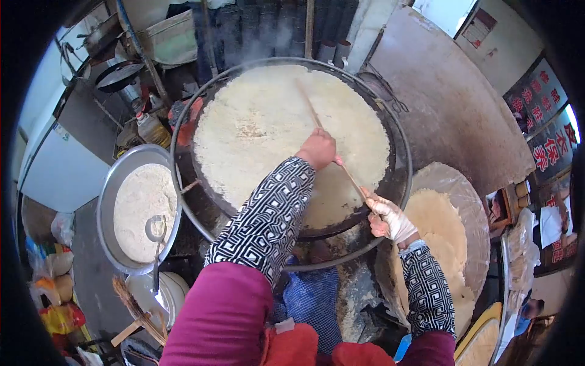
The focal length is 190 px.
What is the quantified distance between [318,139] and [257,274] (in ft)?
1.08

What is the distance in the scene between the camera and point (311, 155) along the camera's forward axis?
403mm

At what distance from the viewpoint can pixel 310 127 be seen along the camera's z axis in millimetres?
526

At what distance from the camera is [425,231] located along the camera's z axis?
2.280ft

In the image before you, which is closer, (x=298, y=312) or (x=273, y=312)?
(x=298, y=312)

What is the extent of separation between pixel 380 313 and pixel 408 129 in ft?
3.58

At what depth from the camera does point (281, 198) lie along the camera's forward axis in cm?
30.6

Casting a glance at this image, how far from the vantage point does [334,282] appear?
1.689 feet

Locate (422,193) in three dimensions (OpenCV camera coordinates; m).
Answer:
(0.586, 0.017, 0.748)

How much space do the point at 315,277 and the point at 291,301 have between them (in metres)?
0.10

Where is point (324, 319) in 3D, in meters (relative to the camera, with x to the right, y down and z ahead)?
(0.069, 0.336, 0.401)

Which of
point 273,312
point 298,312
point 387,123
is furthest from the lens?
point 387,123

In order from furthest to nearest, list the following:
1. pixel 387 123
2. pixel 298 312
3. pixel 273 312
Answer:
pixel 387 123 > pixel 273 312 > pixel 298 312

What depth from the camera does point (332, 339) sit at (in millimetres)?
370

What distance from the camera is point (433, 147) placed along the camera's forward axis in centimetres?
88.9

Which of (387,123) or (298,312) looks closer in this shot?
(298,312)

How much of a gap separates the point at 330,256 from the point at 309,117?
2.286 feet

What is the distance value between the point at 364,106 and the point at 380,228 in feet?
1.41

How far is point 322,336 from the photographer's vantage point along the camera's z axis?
1.219ft

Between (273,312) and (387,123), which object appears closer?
(273,312)

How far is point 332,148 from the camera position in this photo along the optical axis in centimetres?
44.1

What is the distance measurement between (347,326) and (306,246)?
1.737 ft

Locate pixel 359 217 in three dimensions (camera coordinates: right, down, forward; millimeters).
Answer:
(161, 71, 468)
